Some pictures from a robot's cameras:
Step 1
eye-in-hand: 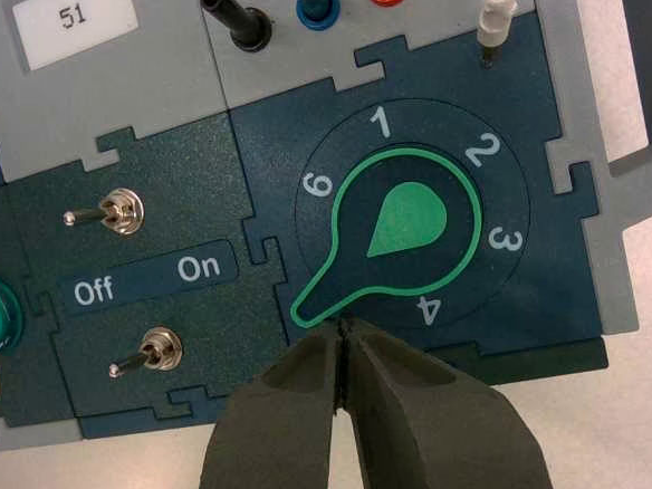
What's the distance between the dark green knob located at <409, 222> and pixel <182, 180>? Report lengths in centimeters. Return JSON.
{"value_cm": 8.5}
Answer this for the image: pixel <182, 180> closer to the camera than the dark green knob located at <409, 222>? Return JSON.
{"value": false}
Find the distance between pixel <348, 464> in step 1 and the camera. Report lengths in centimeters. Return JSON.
{"value_cm": 24.6}
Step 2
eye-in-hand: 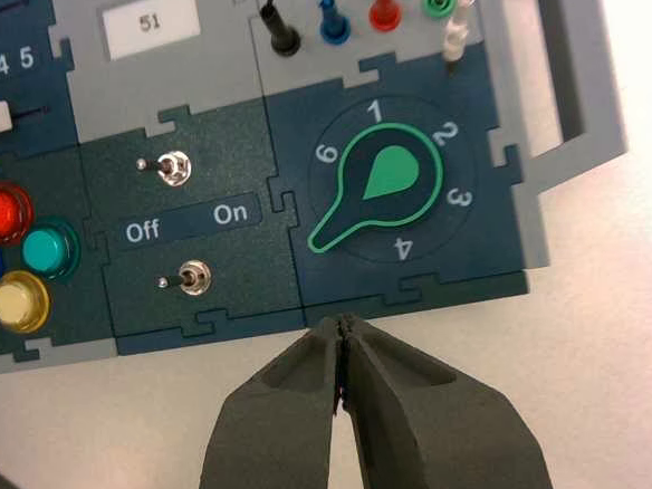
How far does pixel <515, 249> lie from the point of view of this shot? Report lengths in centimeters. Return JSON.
{"value_cm": 20.8}
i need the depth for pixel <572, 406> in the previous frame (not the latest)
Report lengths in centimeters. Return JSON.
{"value_cm": 23.9}
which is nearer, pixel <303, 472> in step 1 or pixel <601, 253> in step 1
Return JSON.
{"value": "pixel <303, 472> in step 1"}
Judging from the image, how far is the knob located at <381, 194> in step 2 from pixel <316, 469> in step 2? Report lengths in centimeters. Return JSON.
{"value_cm": 13.9}
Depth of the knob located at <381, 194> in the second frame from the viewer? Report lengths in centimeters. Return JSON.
{"value_cm": 19.5}
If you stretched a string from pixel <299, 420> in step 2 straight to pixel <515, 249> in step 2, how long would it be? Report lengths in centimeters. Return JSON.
{"value_cm": 16.0}
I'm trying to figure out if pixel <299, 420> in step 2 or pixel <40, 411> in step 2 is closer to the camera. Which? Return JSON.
{"value": "pixel <299, 420> in step 2"}
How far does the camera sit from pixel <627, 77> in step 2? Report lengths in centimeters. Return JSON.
{"value_cm": 27.7}
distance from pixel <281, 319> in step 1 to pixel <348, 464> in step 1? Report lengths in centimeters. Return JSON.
{"value_cm": 12.0}
